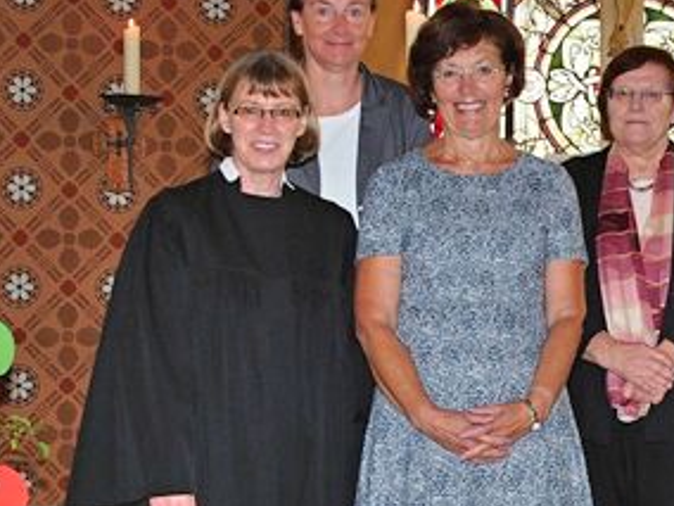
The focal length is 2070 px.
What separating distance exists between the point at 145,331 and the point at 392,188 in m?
0.58

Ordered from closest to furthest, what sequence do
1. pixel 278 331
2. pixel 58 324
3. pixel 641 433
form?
pixel 278 331
pixel 641 433
pixel 58 324

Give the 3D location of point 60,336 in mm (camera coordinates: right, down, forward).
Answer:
(-1109, 337, 8528)

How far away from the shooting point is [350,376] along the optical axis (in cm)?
401

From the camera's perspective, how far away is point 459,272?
4.04 meters

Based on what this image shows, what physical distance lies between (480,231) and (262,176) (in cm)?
44

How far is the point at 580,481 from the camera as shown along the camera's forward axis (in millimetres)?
4040

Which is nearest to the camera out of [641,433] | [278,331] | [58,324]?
[278,331]

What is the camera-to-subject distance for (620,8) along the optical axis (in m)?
6.91

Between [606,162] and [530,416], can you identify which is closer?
[530,416]

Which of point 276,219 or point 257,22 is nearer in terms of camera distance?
point 276,219

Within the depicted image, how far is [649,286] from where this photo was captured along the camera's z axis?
185 inches

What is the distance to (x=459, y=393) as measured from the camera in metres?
4.00

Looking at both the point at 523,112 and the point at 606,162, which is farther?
the point at 523,112

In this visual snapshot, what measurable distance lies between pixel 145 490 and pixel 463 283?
739 mm

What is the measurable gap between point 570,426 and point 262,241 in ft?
2.33

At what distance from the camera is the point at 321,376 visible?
3.93 meters

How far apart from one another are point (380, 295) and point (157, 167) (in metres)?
4.72

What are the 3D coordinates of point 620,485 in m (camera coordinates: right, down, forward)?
(0.65, 0.53, 4.69)

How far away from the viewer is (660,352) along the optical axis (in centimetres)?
454

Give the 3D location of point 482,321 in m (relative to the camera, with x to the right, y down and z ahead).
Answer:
(0.28, 0.13, 4.03)

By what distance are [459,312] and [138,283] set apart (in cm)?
62

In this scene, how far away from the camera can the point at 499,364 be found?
401 centimetres
